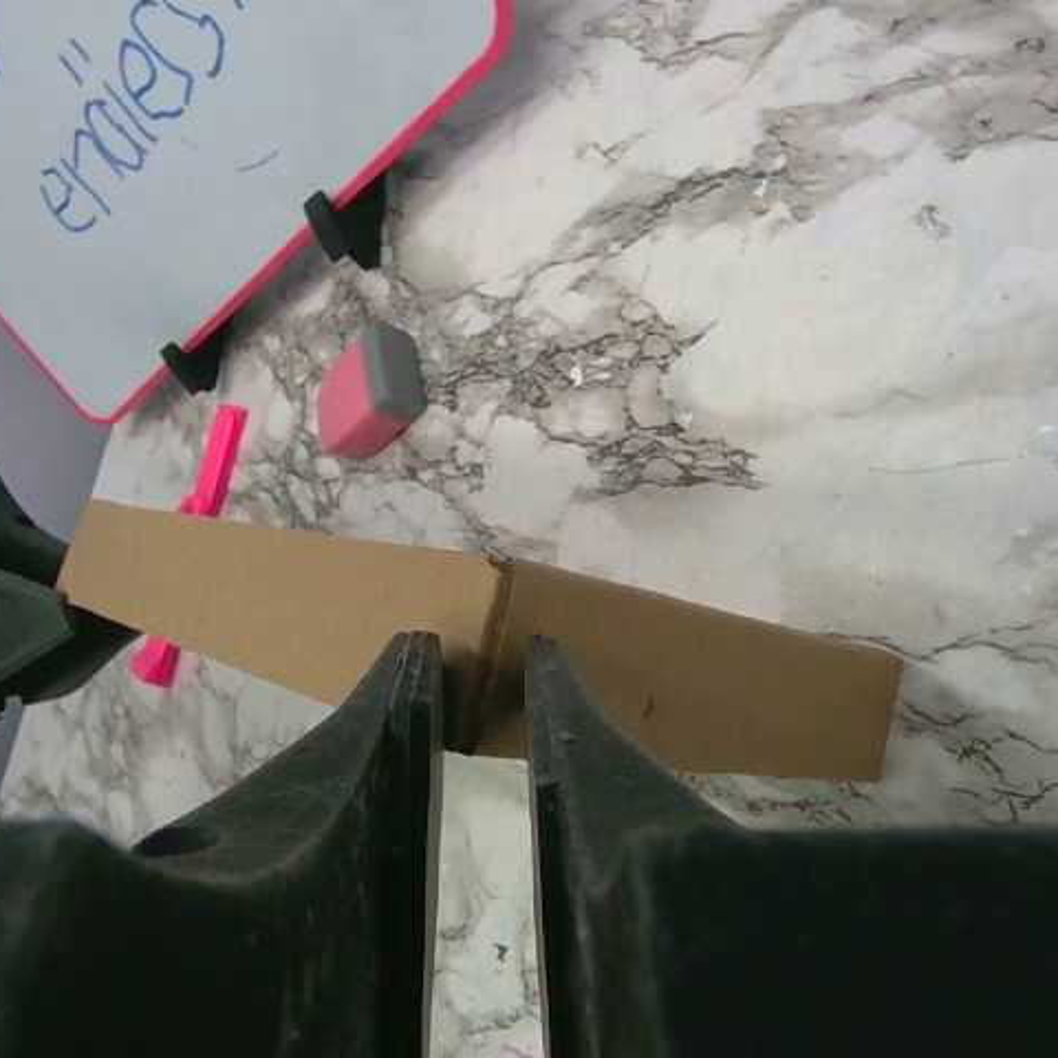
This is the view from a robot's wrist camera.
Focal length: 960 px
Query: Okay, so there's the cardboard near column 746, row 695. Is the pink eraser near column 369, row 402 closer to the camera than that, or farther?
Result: farther
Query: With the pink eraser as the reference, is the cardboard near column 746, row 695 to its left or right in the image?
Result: right
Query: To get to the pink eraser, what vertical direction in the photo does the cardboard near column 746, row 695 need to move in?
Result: up
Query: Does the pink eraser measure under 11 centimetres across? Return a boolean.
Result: true
